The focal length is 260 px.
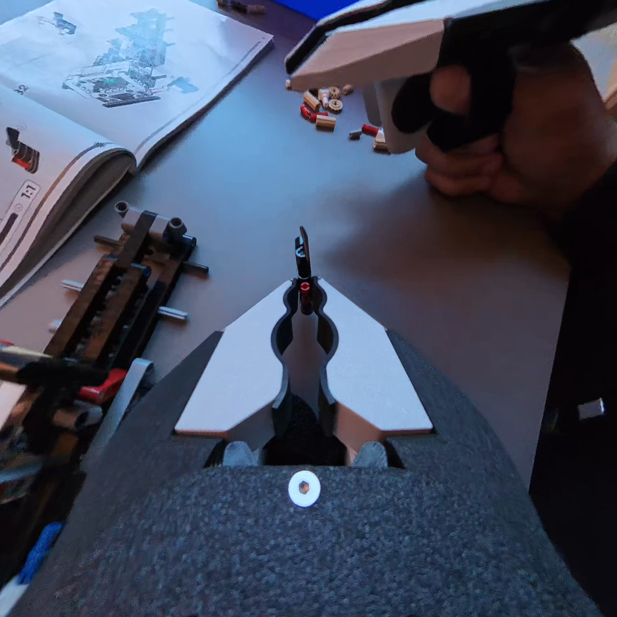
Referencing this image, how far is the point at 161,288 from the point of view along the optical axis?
15.1 centimetres

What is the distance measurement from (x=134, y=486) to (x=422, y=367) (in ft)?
0.259

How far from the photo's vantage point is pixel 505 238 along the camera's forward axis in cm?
20.4

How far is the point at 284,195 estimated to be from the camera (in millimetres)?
192

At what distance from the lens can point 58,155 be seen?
15.0 cm

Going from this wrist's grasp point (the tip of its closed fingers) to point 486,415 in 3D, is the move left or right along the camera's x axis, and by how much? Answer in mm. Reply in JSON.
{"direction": "right", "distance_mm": 107}

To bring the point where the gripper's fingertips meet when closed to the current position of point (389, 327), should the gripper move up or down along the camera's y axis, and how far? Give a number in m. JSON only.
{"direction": "down", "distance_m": 0.027}

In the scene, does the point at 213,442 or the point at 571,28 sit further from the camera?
the point at 571,28

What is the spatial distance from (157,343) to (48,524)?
0.264ft

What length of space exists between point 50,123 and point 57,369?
0.169m

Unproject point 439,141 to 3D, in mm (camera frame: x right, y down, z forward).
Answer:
(73, -93, 144)

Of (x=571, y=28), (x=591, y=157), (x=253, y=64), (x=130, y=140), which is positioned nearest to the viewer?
(x=571, y=28)

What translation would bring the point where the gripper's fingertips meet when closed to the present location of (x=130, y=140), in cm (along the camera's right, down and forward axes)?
(-12.6, -10.4, 3.1)

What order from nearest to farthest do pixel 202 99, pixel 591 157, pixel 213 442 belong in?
pixel 213 442
pixel 591 157
pixel 202 99

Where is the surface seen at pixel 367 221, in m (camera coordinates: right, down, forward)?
(0.044, -0.065, 0.193)

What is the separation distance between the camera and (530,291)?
18.9 cm

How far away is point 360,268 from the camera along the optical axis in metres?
0.179

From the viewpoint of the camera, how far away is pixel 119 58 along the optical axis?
0.703 feet

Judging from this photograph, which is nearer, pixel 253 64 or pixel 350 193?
pixel 350 193

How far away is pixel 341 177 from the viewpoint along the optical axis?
205 mm

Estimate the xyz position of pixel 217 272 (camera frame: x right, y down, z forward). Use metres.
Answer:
(-0.058, -0.023, 0.166)

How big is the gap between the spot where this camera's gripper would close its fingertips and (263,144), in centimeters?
13.4

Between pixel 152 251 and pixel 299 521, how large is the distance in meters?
0.164

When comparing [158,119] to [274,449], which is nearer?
[274,449]

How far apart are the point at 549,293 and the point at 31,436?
305 millimetres

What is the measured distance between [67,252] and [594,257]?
0.352 metres

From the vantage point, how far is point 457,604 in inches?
1.48
